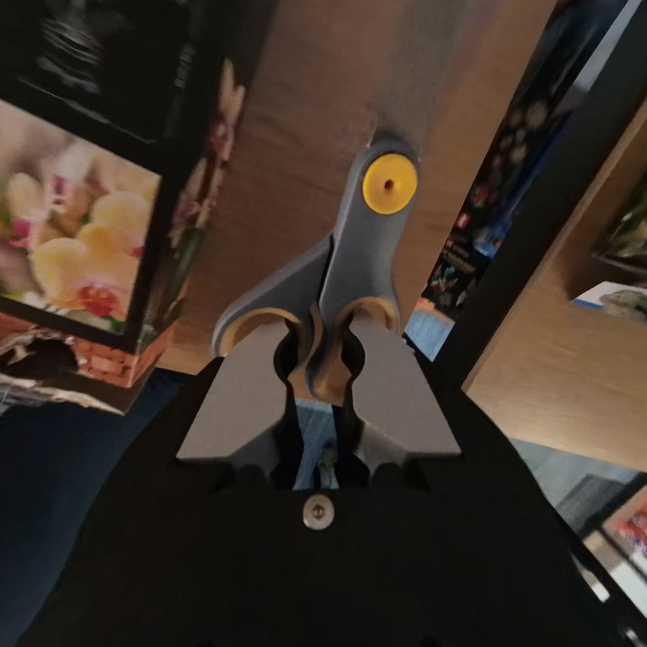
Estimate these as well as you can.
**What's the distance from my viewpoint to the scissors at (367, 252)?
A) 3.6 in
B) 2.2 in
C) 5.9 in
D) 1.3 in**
A

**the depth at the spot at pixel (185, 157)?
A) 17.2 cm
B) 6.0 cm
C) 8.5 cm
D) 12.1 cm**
D

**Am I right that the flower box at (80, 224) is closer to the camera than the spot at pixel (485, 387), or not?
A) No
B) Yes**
B

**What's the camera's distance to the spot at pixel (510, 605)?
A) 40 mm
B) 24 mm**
A

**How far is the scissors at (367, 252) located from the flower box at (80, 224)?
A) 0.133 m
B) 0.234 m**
A

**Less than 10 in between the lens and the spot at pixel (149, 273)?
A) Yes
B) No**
A

